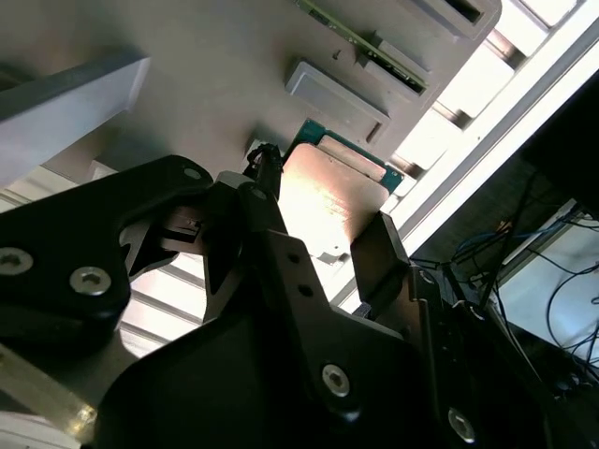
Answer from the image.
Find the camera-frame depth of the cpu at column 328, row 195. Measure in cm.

14.6 cm

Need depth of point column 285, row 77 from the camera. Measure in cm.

19.8 cm

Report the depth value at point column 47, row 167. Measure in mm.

232 mm

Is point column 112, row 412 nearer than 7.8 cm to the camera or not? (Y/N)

Y

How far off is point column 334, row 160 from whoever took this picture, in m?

0.138 m

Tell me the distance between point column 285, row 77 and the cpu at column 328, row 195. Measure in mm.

87 mm

